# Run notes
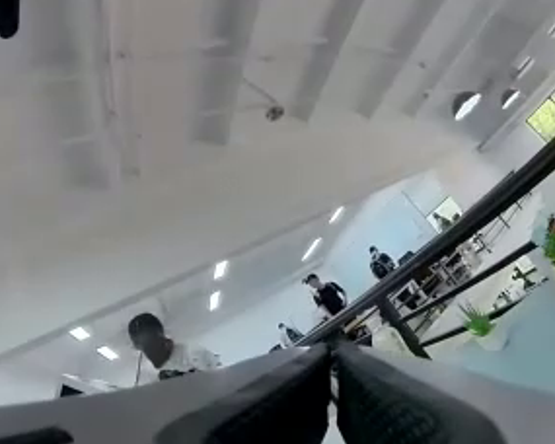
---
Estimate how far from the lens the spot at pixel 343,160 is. roughly 4.19 m
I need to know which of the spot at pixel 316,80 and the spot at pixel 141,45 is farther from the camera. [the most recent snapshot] the spot at pixel 316,80
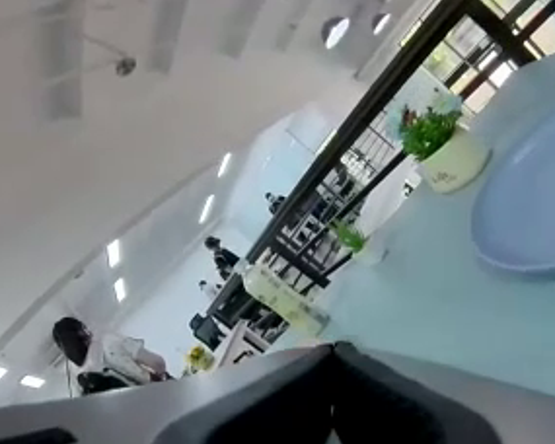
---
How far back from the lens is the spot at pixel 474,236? roughly 0.27 m
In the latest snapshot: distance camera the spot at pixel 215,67 roughly 4.26 m
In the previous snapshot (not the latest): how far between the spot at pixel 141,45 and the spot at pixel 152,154 roughly 1.22 m
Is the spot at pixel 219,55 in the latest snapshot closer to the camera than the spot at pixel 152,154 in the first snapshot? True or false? false
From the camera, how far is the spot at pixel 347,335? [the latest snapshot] roughly 0.47 m
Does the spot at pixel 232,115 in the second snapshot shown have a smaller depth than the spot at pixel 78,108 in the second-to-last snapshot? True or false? false
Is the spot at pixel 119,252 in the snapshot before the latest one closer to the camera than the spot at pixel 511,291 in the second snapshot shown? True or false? false
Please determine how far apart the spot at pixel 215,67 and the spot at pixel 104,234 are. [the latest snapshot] roughly 3.01 m
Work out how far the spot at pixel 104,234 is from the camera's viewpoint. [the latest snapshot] roughly 2.68 m
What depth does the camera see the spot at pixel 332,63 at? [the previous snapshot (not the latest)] roughly 3.45 m
